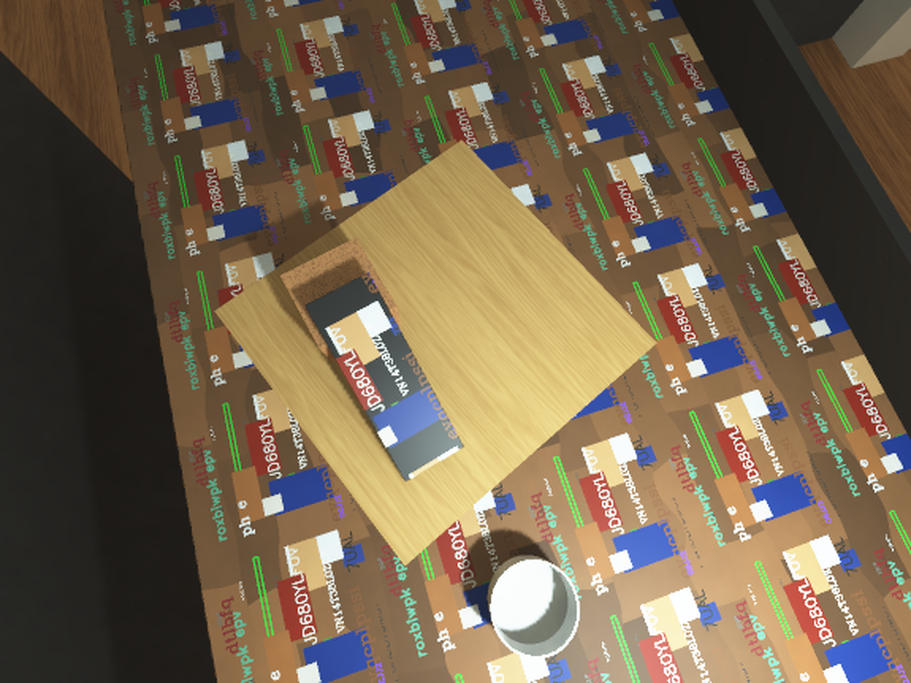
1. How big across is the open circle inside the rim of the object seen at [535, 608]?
8.2 centimetres
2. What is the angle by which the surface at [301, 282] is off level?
0 degrees
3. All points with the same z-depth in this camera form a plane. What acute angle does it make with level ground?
16 degrees
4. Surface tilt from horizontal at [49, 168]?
90 degrees
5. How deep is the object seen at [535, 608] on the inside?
3.8 centimetres
